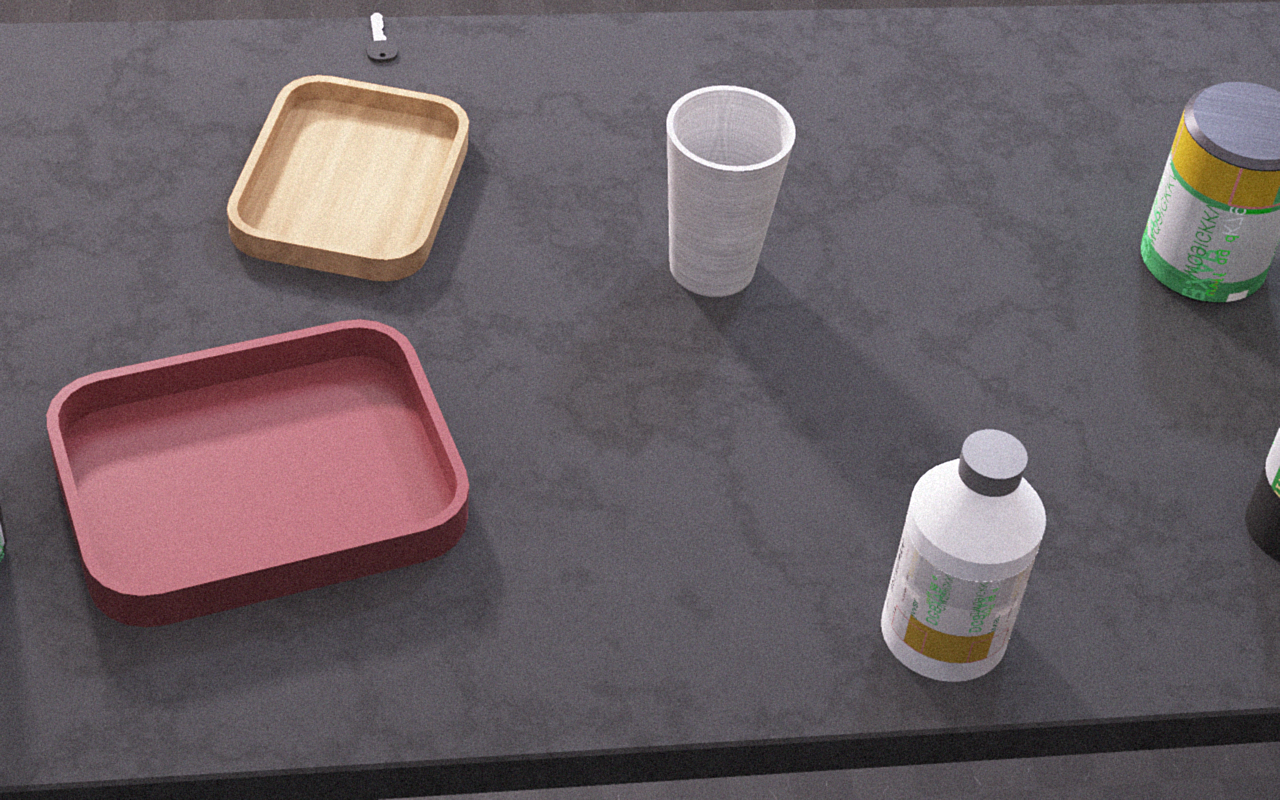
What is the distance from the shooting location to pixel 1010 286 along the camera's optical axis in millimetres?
1319

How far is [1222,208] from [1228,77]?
0.231 meters

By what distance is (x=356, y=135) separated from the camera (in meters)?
1.360

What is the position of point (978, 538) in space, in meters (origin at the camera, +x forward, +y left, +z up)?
(1.054, -0.156, -0.064)

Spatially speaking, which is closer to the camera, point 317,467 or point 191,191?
point 317,467

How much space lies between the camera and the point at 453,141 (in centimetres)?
136.3

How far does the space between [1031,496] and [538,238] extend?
1.220 ft

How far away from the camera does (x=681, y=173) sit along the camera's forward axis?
4.040 ft

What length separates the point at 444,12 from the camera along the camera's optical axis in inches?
115.31

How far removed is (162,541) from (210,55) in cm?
38.6

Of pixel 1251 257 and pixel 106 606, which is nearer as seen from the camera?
pixel 106 606

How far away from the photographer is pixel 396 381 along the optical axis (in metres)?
1.228

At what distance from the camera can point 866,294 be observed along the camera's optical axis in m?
1.306

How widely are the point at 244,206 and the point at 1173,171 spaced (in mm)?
527

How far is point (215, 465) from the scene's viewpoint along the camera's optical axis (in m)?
1.179

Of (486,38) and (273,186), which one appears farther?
(486,38)

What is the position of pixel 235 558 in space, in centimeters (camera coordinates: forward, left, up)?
(113.9, 20.1, -7.9)
